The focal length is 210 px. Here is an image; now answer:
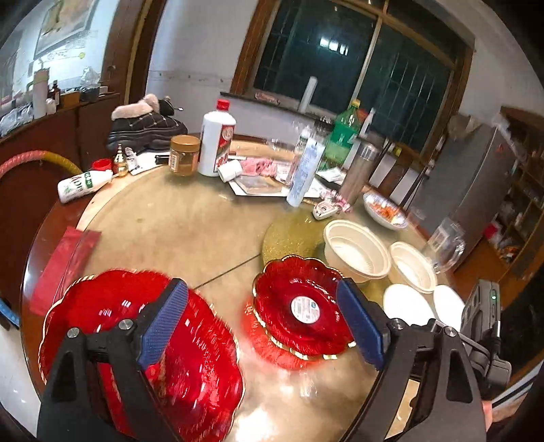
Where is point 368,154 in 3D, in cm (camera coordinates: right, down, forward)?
(29.9, -19.3, 51.3)

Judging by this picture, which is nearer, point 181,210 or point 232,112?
point 181,210

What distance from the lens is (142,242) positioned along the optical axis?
316 millimetres

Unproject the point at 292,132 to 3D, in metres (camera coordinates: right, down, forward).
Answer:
(0.246, -0.718, 1.552)

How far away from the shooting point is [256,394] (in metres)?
0.191

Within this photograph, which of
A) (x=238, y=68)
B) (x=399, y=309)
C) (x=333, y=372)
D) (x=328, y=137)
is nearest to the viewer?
(x=333, y=372)

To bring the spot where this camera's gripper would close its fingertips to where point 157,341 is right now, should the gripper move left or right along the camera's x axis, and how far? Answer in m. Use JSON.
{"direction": "left", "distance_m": 0.046}

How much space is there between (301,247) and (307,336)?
0.182m

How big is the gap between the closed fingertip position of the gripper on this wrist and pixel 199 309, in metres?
0.099

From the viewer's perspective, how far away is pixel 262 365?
0.225 metres

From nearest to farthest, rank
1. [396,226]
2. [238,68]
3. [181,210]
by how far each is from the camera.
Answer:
[181,210] < [396,226] < [238,68]

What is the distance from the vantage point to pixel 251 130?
1.565m

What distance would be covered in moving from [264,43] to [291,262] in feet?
5.745

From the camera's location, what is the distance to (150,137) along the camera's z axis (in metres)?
0.517

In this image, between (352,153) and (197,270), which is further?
(352,153)

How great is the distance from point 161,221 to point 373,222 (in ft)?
1.915

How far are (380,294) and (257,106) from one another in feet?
5.080

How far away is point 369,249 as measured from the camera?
15.45 inches

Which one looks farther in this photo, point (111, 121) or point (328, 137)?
point (111, 121)

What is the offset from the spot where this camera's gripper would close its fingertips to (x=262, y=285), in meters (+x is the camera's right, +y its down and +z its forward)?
(0.001, 0.046, 0.132)

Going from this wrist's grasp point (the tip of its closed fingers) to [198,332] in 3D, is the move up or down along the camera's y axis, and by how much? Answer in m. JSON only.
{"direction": "down", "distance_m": 0.072}

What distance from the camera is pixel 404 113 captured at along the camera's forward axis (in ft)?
4.570

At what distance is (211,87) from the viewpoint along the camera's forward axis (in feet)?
4.558

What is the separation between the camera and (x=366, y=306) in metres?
0.086

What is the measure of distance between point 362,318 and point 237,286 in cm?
25.1

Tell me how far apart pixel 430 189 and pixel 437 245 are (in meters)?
1.457

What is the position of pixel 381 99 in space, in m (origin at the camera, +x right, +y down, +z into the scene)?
(1.025, -1.057, 1.357)
